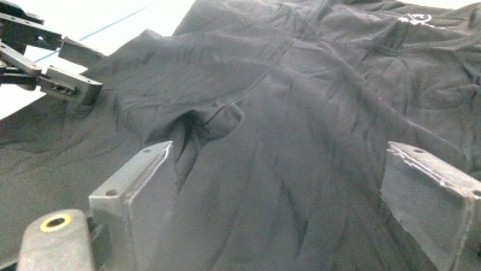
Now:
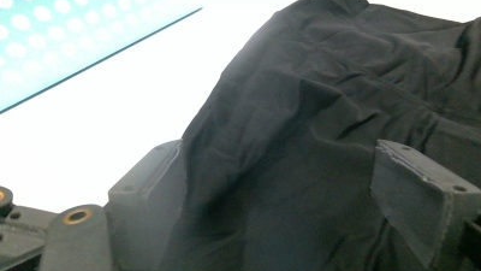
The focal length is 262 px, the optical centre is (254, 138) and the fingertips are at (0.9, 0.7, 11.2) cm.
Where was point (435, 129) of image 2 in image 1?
[292, 45]
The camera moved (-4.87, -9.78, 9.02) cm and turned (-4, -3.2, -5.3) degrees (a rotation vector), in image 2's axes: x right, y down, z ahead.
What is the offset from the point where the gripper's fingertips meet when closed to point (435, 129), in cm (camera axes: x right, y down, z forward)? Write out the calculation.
In image 1: (292, 45)
Lens distortion: small
Corrected for the turn = (292, 45) rotated by (4, 3.2, 5.3) degrees = (318, 28)
Disparity in x = 318 - 435 = -117 px
Pixels from centre = 318 - 254 = 64 px
Depth = (focal length × move right - pixels from centre × move ahead) / disparity = (262 × (-4.87) - 64 × 9.02) / (-117) = (-1275.94 - 577.28) / (-117) = -1853.22 / (-117) = 15.8 cm
Right of the camera = (x - centre x) × depth / focal length = (435 - 254) × 15.8 / 262 = 10.9 cm
Down from the camera = (y - centre y) × depth / focal length = (129 - 138) × 15.8 / 262 = -0.5 cm
Offset = (right, down, depth) - fingertips = (10.9, -0.5, 15.8) - (0.9, 0.7, 11.2) = (10.0, -1.2, 4.6) cm
Would closing now pinch that exact spot? no
